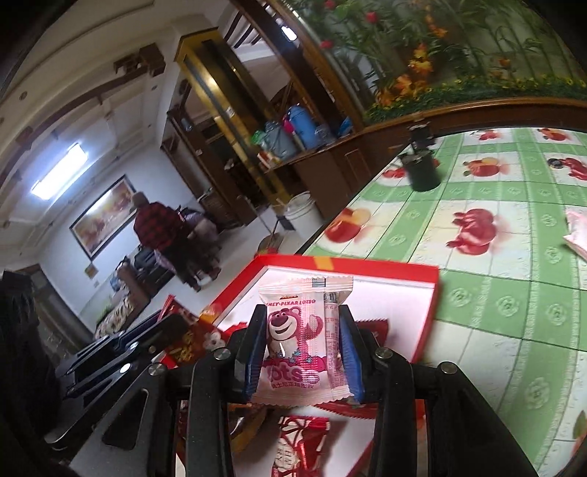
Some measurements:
The pink packet near 302,340 is at a depth of 9.6 cm.
The camera depth at the spot at pixel 276,419 is 13.8 cm.
Along the camera's viewing axis, the spot at pixel 142,208 is 209.6 cm out.
Of the two, the spot at pixel 414,313 and the spot at pixel 326,110, the one nearest the camera is the spot at pixel 414,313.
Compared with the spot at pixel 344,246, the spot at pixel 176,206 is farther from the lens by 429.7 cm.
The spot at pixel 466,396 has a depth from the camera of 4.5 cm.
The estimated distance from the spot at pixel 466,396 to the pink packet near 302,340 is 7.2 cm.
The vector from the spot at pixel 176,206 to the spot at pixel 142,208 has a length of 280.0 cm.
